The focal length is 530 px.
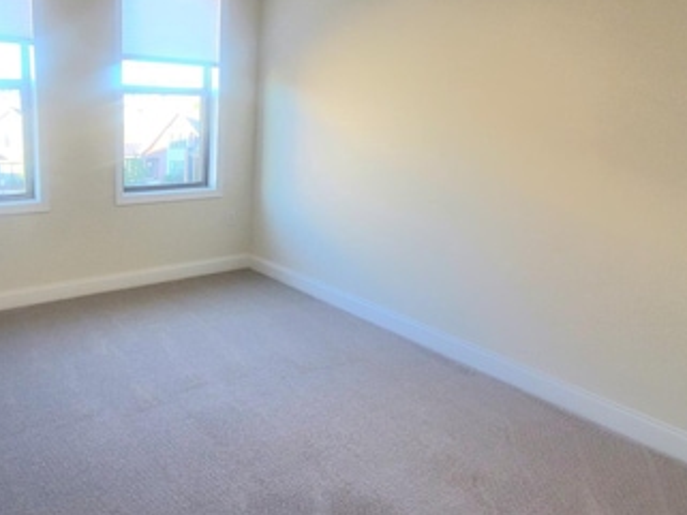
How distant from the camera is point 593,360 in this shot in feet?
9.49

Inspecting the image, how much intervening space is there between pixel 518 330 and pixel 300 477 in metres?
1.51

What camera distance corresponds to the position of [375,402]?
280 cm

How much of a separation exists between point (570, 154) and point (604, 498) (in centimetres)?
148

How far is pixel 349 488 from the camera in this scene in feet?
7.04

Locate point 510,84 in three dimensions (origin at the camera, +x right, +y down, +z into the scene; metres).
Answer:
(0.79, -0.89, 2.94)

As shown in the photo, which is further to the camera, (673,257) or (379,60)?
(379,60)

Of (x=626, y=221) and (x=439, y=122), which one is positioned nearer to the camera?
(x=626, y=221)

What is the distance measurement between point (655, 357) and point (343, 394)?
1357mm

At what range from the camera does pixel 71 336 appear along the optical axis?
3.01 metres

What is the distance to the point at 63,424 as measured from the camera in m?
2.21

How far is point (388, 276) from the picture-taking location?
144 inches

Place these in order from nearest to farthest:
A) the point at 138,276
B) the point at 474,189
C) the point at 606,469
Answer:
1. the point at 606,469
2. the point at 474,189
3. the point at 138,276

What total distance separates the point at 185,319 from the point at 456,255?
174 centimetres

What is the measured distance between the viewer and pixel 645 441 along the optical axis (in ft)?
9.10

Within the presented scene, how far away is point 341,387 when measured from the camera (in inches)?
114

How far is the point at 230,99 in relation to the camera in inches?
164

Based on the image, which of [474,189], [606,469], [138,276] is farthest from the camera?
[138,276]

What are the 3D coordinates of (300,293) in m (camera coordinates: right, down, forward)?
(-0.39, 0.27, 4.19)

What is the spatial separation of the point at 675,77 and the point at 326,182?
80.9 inches

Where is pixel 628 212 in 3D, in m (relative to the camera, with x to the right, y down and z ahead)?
(1.19, -0.21, 2.70)

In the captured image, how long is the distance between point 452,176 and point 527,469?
1.55 m

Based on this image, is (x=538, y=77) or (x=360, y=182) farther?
(x=360, y=182)
